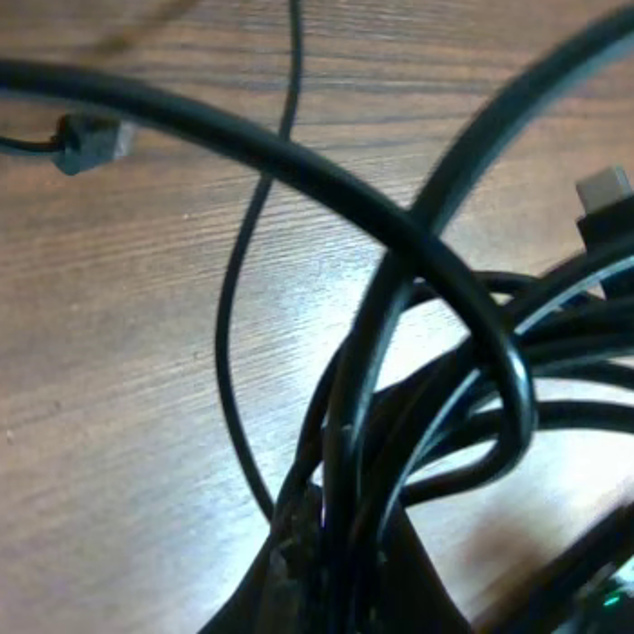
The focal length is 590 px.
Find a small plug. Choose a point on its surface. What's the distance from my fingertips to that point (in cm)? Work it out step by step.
Where the fingertips would meet: pixel (350, 517), depth ~ 9.5 cm
Small plug: pixel (78, 138), depth ~ 15.7 cm
Forward = object depth - fingertip depth = 15.7 - 9.5 = 6.2 cm
Right of the fingertips ~ -7.4 cm
Down from the fingertips ~ -8.0 cm
Total distance = sqrt(forward**2 + right**2 + down**2) = sqrt(6.2**2 + (-7.4)**2 + (-8.0)**2) = 12.5 cm
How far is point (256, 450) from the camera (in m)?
0.229
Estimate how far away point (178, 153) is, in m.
0.180
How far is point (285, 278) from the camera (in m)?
0.216
